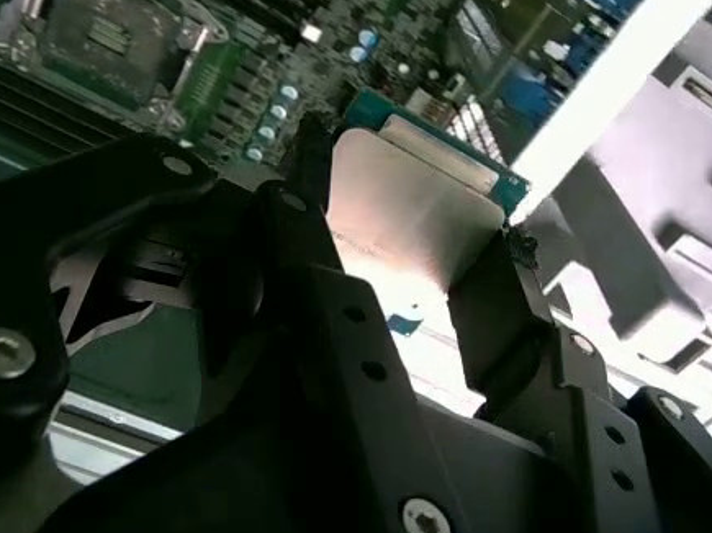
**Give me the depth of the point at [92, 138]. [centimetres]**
35.3 centimetres

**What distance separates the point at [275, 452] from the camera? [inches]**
2.9 inches

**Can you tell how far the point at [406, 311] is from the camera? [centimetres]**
16.0 centimetres

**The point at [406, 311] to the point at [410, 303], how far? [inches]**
0.1 inches

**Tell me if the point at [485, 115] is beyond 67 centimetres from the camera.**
nope

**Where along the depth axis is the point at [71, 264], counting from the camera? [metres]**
0.085 metres

